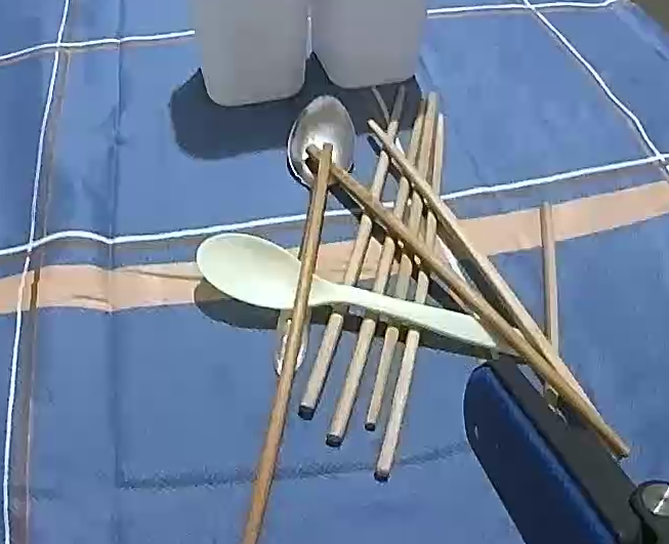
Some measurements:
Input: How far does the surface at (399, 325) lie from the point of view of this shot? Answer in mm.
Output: Its depth is about 293 mm.
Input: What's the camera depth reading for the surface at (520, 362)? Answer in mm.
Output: 284 mm from the camera.
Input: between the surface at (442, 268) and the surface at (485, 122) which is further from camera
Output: The surface at (485, 122) is further.
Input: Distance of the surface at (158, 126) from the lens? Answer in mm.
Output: 371 mm from the camera.
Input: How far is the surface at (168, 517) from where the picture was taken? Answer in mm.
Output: 229 mm.
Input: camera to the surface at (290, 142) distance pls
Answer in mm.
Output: 359 mm from the camera.
